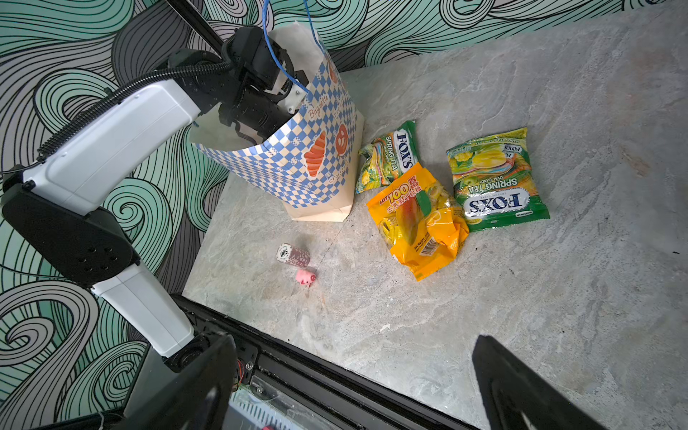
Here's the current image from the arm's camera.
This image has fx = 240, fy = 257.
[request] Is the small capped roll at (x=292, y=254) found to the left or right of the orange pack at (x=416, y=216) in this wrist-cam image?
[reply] left
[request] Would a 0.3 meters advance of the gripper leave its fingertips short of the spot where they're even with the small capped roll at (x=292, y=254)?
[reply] yes
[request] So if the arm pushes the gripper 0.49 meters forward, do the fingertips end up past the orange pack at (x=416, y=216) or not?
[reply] yes
